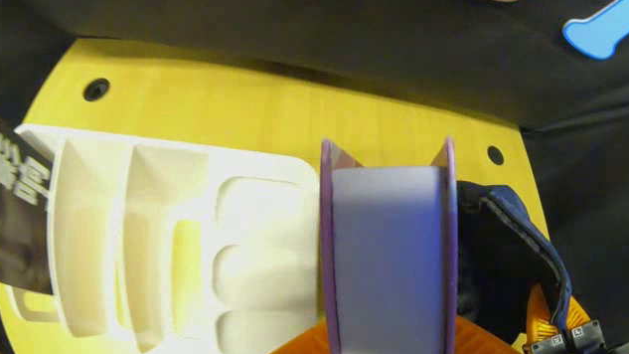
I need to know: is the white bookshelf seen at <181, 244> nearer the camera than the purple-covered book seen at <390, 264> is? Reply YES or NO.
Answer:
NO
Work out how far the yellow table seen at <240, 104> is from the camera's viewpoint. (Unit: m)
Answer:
roughly 0.499 m
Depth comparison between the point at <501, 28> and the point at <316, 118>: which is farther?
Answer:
the point at <316, 118>
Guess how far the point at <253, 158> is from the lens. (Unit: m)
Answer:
roughly 0.286 m
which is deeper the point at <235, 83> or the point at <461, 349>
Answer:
the point at <235, 83>
